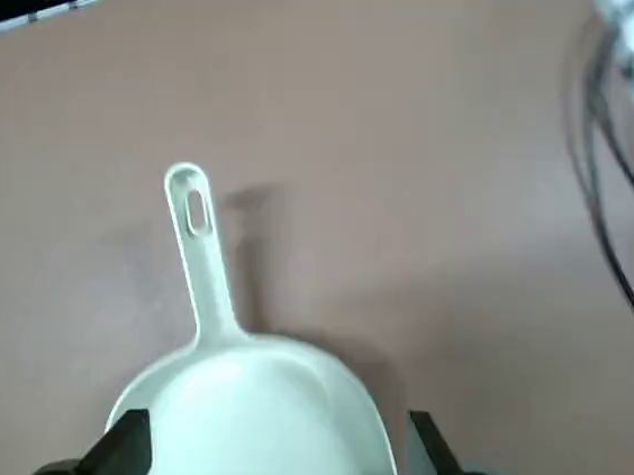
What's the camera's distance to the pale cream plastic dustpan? approx. 37.4 centimetres
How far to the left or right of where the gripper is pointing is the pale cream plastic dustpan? left: 2.3 centimetres
